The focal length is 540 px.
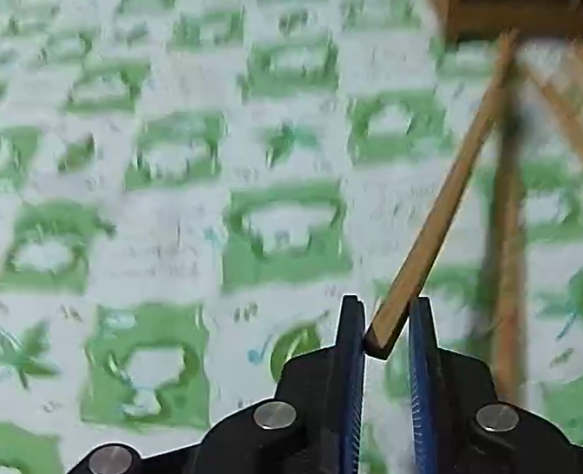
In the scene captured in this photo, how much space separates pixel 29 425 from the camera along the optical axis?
151mm

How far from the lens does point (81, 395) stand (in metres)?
0.156

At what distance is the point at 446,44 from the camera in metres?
0.250

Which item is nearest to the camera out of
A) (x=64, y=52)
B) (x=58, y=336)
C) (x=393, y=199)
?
(x=58, y=336)

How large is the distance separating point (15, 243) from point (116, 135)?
0.222 ft

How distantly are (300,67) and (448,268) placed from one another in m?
0.128

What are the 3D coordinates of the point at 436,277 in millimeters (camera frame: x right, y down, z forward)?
(47, 14, 170)

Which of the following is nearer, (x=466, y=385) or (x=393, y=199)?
(x=466, y=385)

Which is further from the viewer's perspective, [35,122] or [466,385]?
[35,122]

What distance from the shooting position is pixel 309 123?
221mm

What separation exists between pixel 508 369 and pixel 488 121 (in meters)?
0.105

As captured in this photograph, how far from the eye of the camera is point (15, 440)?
147mm

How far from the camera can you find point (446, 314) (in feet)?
0.530

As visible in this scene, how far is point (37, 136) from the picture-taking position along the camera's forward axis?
23.7 cm

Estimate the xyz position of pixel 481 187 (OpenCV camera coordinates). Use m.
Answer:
(0.071, -0.018, 0.191)

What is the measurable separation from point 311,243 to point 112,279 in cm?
7.2

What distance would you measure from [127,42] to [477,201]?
0.211 metres

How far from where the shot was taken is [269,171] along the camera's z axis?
0.679 ft

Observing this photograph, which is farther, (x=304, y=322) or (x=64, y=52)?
(x=64, y=52)

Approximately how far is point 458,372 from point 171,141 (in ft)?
0.552

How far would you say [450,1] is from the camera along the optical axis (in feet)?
0.763

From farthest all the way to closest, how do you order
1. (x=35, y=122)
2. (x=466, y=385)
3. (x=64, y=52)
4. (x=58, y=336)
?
(x=64, y=52)
(x=35, y=122)
(x=58, y=336)
(x=466, y=385)

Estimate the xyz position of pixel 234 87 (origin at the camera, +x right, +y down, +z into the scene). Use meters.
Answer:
(-0.028, -0.069, 0.243)
